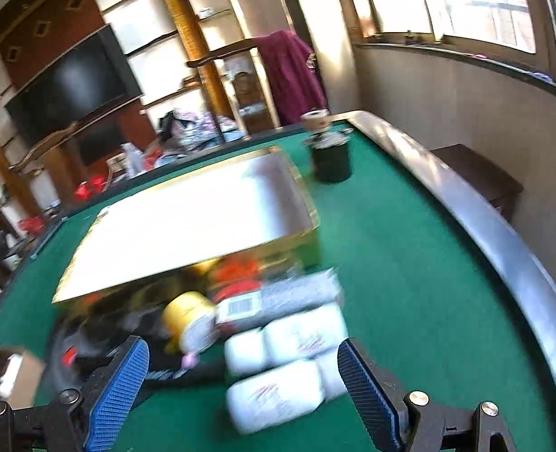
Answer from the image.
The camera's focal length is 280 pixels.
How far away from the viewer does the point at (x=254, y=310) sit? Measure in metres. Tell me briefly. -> The depth of the point at (x=254, y=310) is 0.203 metres.
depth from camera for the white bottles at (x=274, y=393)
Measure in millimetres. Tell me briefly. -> Looking through the camera, the white bottles at (x=274, y=393) is about 144 millimetres away.
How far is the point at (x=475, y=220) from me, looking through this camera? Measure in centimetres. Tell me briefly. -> The distance between the lens and the point at (x=475, y=220) is 25.3 centimetres.
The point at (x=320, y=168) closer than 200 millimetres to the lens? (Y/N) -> N
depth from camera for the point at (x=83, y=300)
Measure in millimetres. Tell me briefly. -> The point at (x=83, y=300) appears at a camera distance of 252 millimetres.
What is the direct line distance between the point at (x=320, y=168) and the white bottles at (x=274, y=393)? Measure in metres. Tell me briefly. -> The point at (x=320, y=168) and the white bottles at (x=274, y=393) sit about 0.301 metres from each other.
